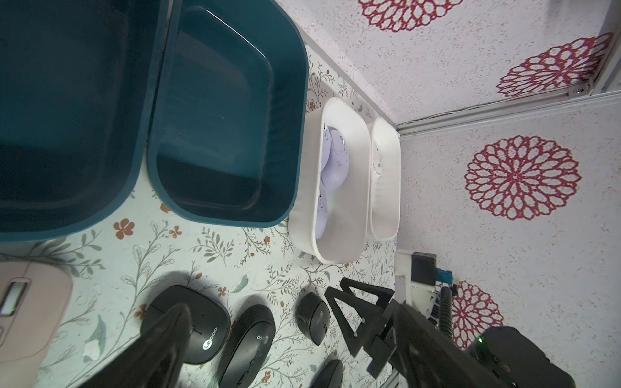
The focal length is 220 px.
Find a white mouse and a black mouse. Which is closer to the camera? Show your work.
White mouse: at (335, 171), depth ≈ 41.8 cm
Black mouse: at (212, 309), depth ≈ 23.7 cm
Depths: 23.7 < 41.8
Closer: black mouse
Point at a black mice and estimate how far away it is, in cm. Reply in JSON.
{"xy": [246, 349], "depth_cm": 26.5}
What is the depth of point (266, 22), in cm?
27.3
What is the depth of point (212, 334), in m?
0.085
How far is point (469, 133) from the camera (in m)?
0.649
